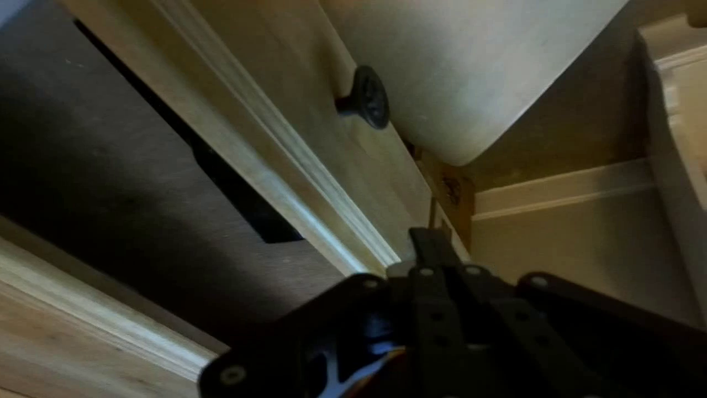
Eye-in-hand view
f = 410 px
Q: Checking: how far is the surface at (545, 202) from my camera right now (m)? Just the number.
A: 1.054
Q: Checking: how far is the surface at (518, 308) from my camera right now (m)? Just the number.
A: 0.101
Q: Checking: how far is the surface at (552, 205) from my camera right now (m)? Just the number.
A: 1.049
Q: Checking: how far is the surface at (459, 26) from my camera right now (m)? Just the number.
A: 0.396
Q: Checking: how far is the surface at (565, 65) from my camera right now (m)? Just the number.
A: 0.400
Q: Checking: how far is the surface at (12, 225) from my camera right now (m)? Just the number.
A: 0.228
